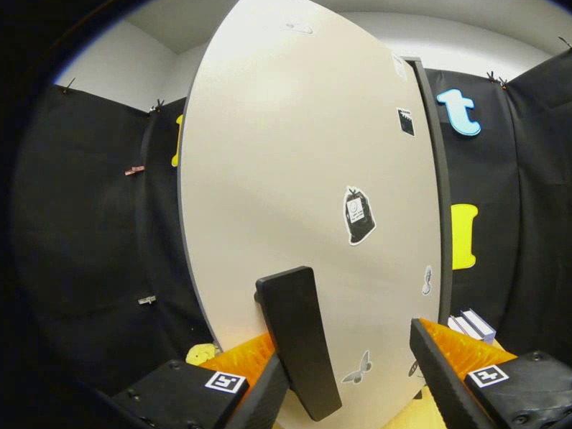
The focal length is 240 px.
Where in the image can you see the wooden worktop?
(407, 423)

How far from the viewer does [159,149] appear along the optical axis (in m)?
1.018

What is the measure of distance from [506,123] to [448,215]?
3.235 feet

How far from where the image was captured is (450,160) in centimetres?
76.2

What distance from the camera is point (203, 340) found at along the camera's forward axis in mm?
925

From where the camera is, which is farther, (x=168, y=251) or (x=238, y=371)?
(x=168, y=251)

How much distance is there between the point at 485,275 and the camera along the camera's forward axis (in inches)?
28.51

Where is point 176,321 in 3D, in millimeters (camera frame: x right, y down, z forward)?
(-579, 561, 951)

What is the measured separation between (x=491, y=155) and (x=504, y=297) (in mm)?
802

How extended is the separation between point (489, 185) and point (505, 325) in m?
0.843

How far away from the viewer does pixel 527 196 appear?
2.038ft

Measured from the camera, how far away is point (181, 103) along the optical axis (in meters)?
1.005

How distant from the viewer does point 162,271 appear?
0.980m

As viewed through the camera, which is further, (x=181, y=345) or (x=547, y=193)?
(x=181, y=345)

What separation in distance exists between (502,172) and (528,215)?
263mm

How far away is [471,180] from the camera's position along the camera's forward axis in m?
0.739

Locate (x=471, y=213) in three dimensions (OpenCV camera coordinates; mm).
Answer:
(742, -16, 743)

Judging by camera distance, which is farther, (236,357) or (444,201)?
(444,201)
